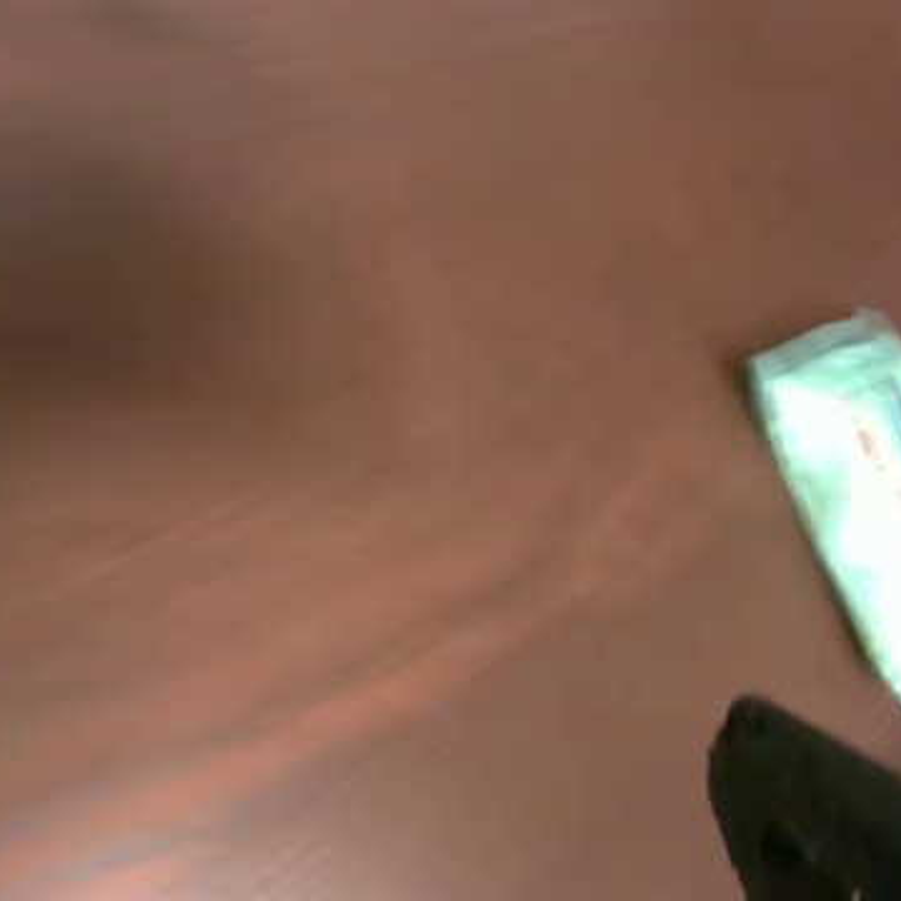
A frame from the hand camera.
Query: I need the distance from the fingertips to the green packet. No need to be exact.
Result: 28 centimeters.
